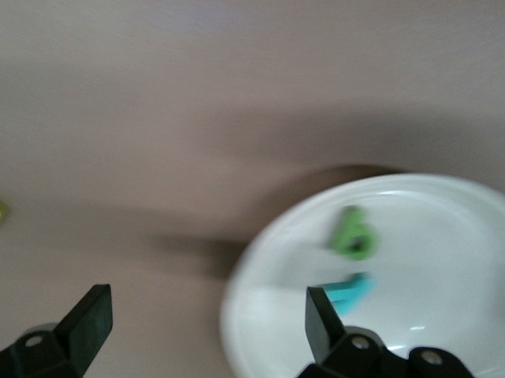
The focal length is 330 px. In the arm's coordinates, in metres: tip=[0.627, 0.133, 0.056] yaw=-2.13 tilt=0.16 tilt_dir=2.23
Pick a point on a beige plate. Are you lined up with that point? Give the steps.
Beige plate: at (436, 328)
Going straight down, the gripper lands at: (221, 241)
Offset right in the image ≈ 0.147 m
Offset up in the image ≈ -0.062 m
Image right, in the arm's axes = (cos(yaw), sin(yaw)) = (cos(-2.13), sin(-2.13)) = (-0.531, -0.848)
Image up, in the arm's axes = (-sin(yaw), cos(yaw)) = (0.848, -0.531)
Move = offset right × image right + offset up × image up = 0.147 × (-0.531, -0.848) + (-0.062) × (0.848, -0.531) = (-0.131, -0.092) m
New position = tip + move = (0.627, 0.133) + (-0.131, -0.092) = (0.496, 0.041) m
Length of the move = √((-0.131)² + (-0.092)²) = 0.160 m
Lined up (within 0.02 m)? 0.160 ≥ 0.02, so no
